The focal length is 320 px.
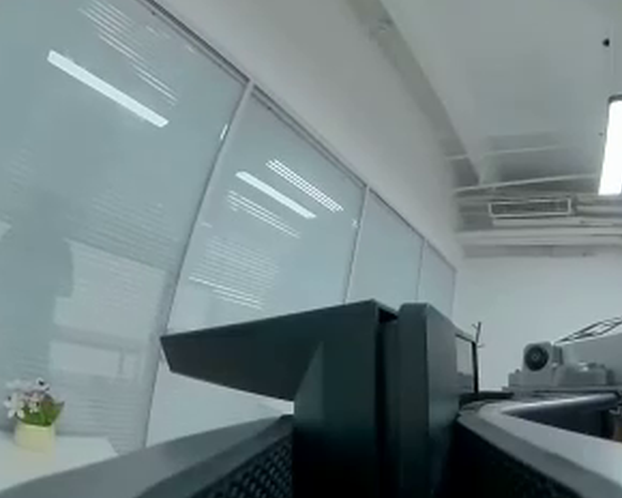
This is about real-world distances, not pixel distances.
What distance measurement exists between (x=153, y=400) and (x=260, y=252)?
0.761 meters

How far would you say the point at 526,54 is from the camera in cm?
168.5

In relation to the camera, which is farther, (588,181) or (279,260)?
(588,181)

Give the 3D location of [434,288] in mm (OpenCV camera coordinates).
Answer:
(1152, 378, 2874)

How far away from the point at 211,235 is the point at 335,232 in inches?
30.89

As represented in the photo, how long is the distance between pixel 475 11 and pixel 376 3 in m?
0.685

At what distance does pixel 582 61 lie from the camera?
4.946 feet

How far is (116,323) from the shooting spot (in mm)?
1083

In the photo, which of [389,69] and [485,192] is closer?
[389,69]

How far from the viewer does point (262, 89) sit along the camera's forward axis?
1.495 metres

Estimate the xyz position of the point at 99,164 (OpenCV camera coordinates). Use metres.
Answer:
(-0.735, -0.287, 1.047)

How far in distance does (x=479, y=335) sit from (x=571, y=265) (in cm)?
125.9

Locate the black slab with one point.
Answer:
[384,413]

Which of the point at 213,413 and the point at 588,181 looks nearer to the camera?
the point at 213,413

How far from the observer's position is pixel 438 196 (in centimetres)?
294.9

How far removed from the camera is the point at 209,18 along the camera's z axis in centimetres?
126.8

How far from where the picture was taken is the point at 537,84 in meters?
1.852

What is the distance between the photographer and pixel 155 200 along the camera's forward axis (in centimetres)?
118.9
